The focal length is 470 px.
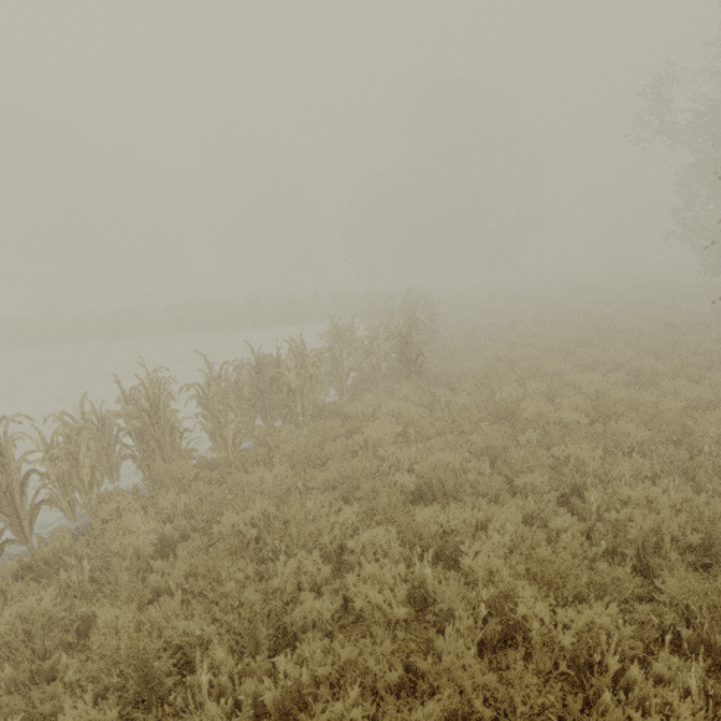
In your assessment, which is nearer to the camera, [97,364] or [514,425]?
[514,425]

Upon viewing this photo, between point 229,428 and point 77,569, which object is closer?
point 77,569

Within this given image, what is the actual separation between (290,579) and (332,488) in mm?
2625

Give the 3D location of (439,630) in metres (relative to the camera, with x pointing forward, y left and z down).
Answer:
(4.20, -0.75, 2.54)

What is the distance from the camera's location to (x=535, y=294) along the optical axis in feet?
102

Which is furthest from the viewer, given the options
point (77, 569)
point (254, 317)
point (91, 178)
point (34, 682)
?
point (91, 178)

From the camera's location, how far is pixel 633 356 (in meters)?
12.5

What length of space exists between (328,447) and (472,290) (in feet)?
109

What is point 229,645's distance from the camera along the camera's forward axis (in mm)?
3985

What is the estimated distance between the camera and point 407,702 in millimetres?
3497

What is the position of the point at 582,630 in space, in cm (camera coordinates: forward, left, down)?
(360, -180, 219)

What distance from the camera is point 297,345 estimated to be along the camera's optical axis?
9.70 metres

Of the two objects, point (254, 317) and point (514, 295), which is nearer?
point (254, 317)

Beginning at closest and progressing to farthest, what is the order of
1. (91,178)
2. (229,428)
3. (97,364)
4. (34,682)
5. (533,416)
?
(34,682)
(229,428)
(533,416)
(97,364)
(91,178)

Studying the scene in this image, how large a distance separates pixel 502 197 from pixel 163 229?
34027 millimetres

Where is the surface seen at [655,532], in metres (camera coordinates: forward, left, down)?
(4.86, -3.17, 1.85)

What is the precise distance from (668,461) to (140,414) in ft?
25.4

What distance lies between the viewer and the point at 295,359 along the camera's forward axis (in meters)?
9.49

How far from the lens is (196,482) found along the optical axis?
7207 millimetres
